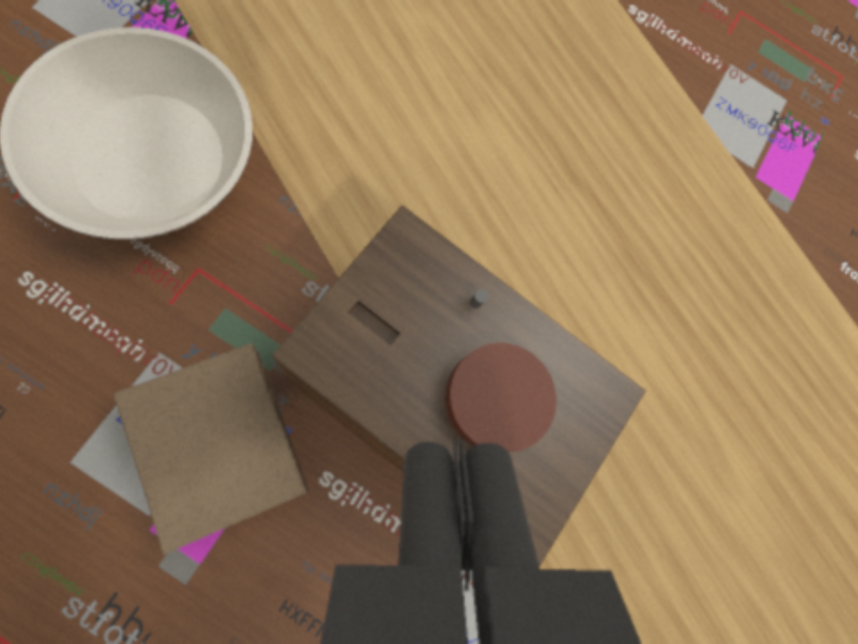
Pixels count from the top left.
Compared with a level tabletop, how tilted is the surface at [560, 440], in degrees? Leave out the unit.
0
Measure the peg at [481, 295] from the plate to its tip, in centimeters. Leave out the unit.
0.8
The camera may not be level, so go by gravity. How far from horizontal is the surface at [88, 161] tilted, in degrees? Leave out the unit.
0
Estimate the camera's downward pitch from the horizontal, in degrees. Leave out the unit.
73
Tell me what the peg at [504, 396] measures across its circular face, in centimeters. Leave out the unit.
3.5
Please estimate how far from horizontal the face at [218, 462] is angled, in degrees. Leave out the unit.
0
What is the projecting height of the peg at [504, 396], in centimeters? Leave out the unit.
0.8
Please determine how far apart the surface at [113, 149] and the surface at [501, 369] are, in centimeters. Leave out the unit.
20.5
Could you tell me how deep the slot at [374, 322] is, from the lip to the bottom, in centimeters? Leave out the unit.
0.5
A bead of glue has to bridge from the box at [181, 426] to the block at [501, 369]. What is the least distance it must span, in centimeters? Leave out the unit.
0.7
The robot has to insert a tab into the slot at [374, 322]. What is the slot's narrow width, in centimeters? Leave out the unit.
0.6
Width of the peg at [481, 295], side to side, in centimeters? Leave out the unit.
0.5
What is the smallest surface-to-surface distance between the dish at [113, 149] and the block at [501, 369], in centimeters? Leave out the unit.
6.7
